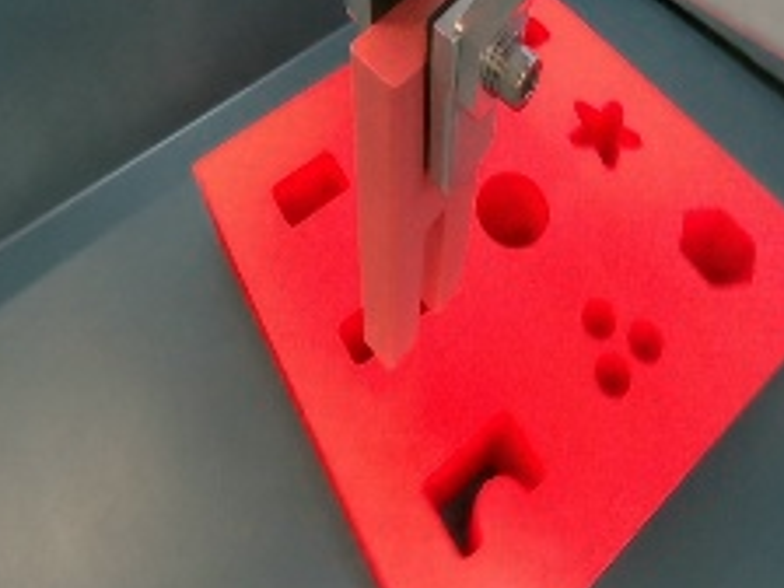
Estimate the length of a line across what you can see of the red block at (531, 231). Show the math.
Actual size ≈ 22.6 cm
Opposite edges: (322, 455), (659, 95)
Size in pixels = √((659 − 322)² + (455 − 95)²) = 493 px
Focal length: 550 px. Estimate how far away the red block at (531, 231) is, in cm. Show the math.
Depth = focal length × actual size / size in pixels = 550 × 22.6 / 493 = 25.2 cm
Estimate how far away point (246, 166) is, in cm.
28.4
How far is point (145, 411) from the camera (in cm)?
27.8
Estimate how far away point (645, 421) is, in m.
0.22
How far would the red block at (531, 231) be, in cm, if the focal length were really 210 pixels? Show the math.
Depth = focal length × actual size / size in pixels = 210 × 22.6 / 493 = 9.6 cm
